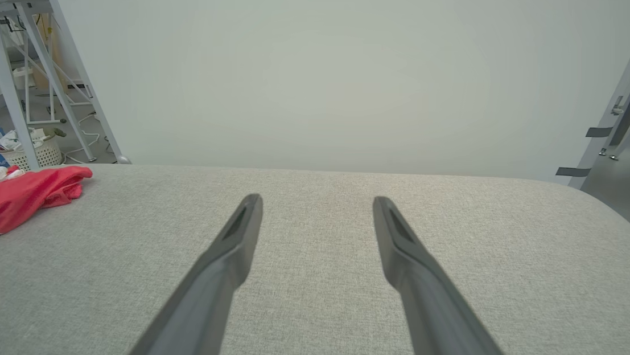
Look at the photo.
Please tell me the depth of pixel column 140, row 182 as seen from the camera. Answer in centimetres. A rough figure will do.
I'd say 45cm.

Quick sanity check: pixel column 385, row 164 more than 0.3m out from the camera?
yes

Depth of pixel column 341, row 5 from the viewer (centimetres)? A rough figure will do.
That's 51cm.

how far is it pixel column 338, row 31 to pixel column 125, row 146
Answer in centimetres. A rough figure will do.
approx 68cm

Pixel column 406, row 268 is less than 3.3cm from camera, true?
no

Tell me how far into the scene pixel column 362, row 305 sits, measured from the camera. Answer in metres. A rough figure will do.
It's 0.25m away.

